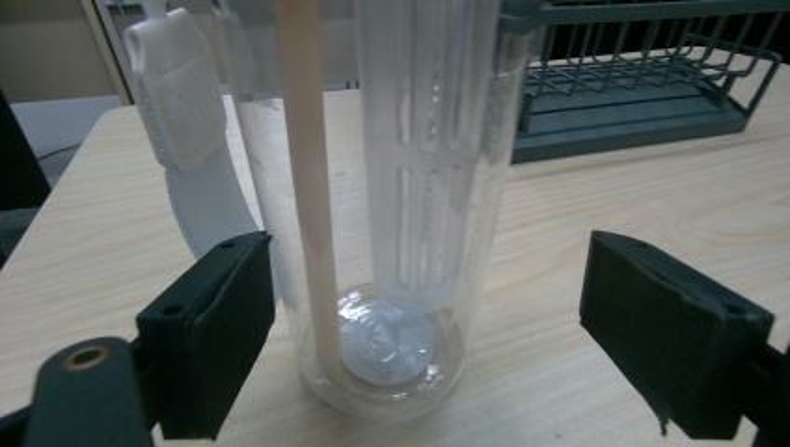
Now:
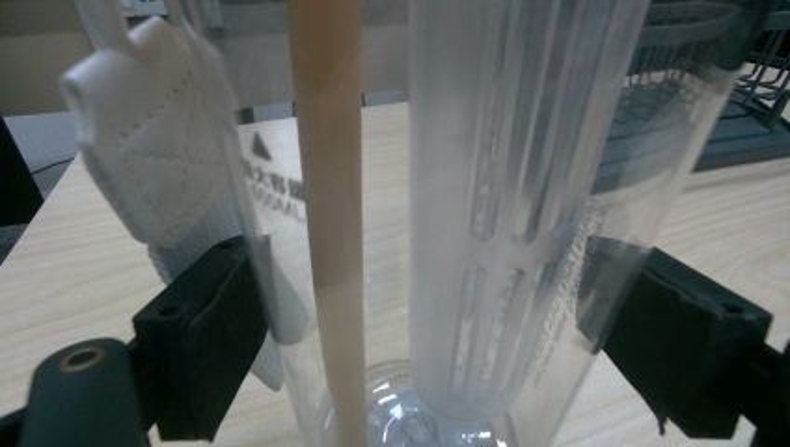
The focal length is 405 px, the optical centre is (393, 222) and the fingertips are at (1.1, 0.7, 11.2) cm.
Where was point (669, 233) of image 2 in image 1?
[614, 194]
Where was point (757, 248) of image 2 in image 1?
[688, 206]
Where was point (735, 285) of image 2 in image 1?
[661, 235]
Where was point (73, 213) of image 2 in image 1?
[91, 177]
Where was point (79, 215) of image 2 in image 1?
[96, 178]
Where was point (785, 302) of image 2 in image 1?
[699, 246]
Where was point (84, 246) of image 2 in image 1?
[104, 203]
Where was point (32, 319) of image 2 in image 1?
[66, 257]
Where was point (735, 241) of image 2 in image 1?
[671, 200]
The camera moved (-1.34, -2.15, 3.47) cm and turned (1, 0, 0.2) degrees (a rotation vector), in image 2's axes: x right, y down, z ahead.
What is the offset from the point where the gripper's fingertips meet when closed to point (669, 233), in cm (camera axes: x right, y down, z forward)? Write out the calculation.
Same point in image 1: (614, 194)
Lens distortion: small
With the camera's turn undone = (614, 194) rotated by (-1, 0, -0.2) degrees = (614, 200)
Parallax in x = 614 - 669 = -55 px
Pixels from centre = 614 - 393 = 221 px
Depth = (focal length * move right - pixels from centre * move ahead) / parallax = (405 * (-1.34) - 221 * 3.47) / (-55) = (-542.7 - 766.87) / (-55) = -1309.57 / (-55) = 23.8 cm
Right of the camera: about 16.5 cm
Down from the camera: about 0.7 cm
Offset = (right, down, depth) - fingertips = (16.5, 0.7, 23.8) - (1.1, 0.7, 11.2) = (15.4, 0.0, 12.6) cm
Would the fingertips close on that exact spot? no
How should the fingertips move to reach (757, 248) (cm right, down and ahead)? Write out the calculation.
Same point in image 1: (688, 206)
Lens distortion: small
With the camera's turn undone = (688, 206) rotated by (-1, 0, -0.2) degrees = (688, 212)
Parallax in x = 688 - 757 = -69 px
Pixels from centre = 688 - 393 = 295 px
Depth = (focal length * move right - pixels from centre * move ahead) / parallax = (405 * (-1.34) - 295 * 3.47) / (-69) = (-542.7 - 1023.65) / (-69) = -1566.35 / (-69) = 22.7 cm
Right of the camera: about 20.7 cm
Down from the camera: about 1.5 cm
Offset = (right, down, depth) - fingertips = (20.7, 1.5, 22.7) - (1.1, 0.7, 11.2) = (19.6, 0.8, 11.5) cm
Would the fingertips close on that exact spot? no
